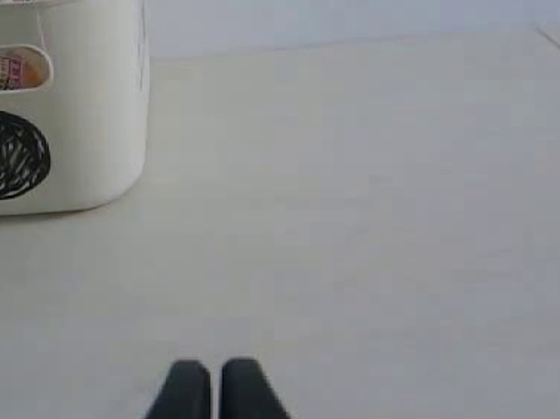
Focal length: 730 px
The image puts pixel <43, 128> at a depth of 0.42 meters.
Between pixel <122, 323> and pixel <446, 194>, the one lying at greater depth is pixel <446, 194>.
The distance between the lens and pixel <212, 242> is 0.44 meters.
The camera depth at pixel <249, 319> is 0.38 meters.
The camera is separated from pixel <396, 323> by 0.38 meters.
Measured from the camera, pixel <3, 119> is 0.41 meters away.
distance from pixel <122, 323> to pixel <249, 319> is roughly 0.07 meters
